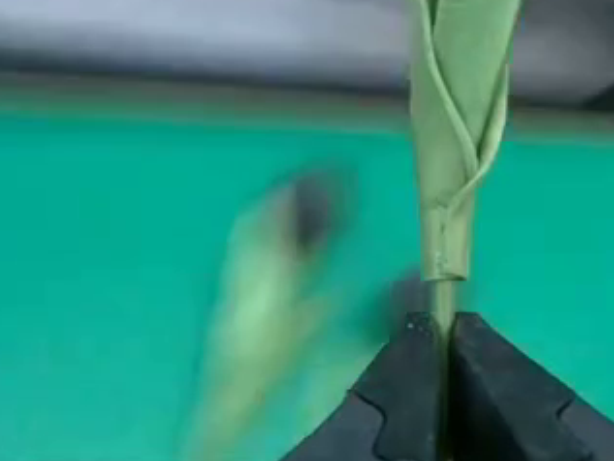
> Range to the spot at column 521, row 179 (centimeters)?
42.1 cm.
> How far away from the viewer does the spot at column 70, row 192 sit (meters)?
0.292 m.
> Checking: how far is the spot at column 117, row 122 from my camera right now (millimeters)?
320 mm.
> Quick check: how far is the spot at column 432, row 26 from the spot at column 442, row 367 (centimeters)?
5.5 cm.
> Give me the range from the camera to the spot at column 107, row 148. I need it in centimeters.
31.1 cm.
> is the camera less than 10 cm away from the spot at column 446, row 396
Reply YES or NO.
YES.
